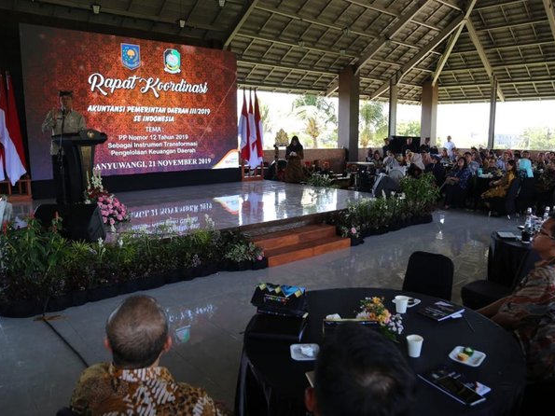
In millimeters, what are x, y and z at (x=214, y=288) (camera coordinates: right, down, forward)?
(-654, 832, 4359)

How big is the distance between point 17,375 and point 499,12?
51.1 ft

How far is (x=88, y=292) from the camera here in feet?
13.0

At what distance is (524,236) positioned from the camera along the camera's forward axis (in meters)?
3.84

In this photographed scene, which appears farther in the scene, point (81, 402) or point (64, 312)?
point (64, 312)

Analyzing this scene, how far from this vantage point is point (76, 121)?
588 cm

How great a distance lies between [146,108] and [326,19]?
6.17 metres

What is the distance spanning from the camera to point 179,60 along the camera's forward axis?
9.93m

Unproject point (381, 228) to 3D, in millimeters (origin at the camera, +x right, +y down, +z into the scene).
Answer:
(1687, 339, 6811)

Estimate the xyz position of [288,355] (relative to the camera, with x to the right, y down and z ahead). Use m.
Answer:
(0.05, 0.63, 1.79)

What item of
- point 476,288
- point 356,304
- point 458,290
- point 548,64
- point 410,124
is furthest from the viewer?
point 410,124

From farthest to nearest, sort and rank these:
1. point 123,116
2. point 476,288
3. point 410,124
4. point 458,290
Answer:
point 410,124 > point 123,116 > point 458,290 > point 476,288

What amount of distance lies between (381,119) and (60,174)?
18.3m

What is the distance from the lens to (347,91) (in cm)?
1534

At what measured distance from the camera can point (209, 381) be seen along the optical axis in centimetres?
267

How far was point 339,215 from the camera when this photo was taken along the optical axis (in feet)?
21.1

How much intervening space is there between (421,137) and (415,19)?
592cm

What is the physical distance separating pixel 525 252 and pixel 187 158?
8.14m

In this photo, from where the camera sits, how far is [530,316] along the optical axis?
2124 mm

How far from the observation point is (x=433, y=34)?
15.1 metres

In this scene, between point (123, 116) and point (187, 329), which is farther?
point (123, 116)

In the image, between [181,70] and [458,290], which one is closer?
[458,290]

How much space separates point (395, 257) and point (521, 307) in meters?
3.43
